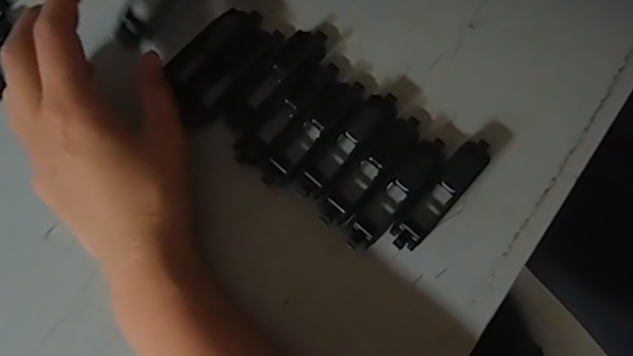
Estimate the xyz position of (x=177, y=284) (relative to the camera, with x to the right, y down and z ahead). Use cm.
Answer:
(-6.1, 4.7, 23.9)

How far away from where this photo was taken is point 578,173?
0.311 meters

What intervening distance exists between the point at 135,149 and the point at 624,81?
27.0 cm

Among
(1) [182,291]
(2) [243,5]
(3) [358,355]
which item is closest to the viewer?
(1) [182,291]

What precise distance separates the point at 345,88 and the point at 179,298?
14.7 centimetres

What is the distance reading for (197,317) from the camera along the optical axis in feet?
0.779

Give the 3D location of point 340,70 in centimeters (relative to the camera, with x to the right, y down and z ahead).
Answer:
(1.4, -6.0, 32.5)

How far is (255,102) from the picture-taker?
1.021ft

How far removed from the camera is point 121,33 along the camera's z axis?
316mm

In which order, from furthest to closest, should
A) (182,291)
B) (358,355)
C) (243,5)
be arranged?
(243,5) > (358,355) > (182,291)

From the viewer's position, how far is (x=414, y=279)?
294mm

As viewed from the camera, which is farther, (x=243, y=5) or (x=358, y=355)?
(x=243, y=5)

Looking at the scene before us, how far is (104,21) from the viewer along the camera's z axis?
0.321 metres

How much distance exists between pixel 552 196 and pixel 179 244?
0.201m

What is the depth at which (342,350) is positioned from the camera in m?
0.283

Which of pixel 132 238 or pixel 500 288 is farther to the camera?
pixel 500 288

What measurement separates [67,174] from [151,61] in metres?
0.080

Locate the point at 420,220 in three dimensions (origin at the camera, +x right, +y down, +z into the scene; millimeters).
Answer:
(55, 23, 301)

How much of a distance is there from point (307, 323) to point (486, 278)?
0.098 metres

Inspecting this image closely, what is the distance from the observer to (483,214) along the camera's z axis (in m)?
0.305

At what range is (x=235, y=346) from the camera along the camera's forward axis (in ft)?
0.788

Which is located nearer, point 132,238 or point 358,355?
point 132,238
